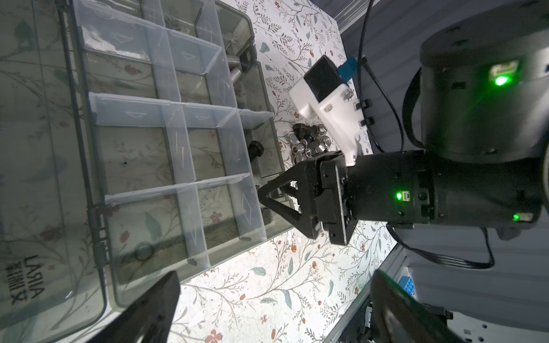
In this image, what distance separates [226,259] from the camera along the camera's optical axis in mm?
190

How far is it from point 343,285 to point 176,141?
0.381 metres

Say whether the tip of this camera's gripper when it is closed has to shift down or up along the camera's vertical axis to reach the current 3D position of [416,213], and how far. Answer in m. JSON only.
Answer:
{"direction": "up", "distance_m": 0.020}

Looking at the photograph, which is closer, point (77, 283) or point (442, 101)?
point (442, 101)

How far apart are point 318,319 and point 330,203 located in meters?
0.255

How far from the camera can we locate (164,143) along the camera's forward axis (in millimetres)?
220

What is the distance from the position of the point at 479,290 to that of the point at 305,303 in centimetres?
53.9

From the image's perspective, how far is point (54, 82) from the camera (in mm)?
172

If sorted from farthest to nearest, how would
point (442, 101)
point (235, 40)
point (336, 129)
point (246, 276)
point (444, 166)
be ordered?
point (235, 40), point (246, 276), point (336, 129), point (444, 166), point (442, 101)

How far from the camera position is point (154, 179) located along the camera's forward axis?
20.7 cm

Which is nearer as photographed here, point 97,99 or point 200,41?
point 97,99

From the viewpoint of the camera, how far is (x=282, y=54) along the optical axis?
40.7 cm

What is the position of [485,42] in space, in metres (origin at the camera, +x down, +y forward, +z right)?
(-0.062, 0.098, 0.108)

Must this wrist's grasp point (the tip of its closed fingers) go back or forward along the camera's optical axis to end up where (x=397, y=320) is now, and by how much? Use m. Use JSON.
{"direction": "back", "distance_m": 0.019}

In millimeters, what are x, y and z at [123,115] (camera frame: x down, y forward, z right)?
(-49, 179, -140)

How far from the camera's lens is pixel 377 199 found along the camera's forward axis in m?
0.164

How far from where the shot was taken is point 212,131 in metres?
0.263

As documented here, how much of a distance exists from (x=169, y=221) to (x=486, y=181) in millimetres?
268

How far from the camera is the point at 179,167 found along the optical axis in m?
0.203

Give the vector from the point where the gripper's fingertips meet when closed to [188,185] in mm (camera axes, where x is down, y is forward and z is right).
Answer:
(-39, 79, -77)

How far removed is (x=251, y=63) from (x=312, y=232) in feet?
0.796

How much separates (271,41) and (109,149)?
1.125 ft

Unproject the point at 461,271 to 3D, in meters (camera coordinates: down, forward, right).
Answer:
(0.257, 0.530, 0.513)

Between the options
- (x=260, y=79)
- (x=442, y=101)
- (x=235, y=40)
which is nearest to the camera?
(x=442, y=101)

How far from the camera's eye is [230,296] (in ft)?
0.767

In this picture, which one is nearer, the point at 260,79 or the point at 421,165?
the point at 421,165

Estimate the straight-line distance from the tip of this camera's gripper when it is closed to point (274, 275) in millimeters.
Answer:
208
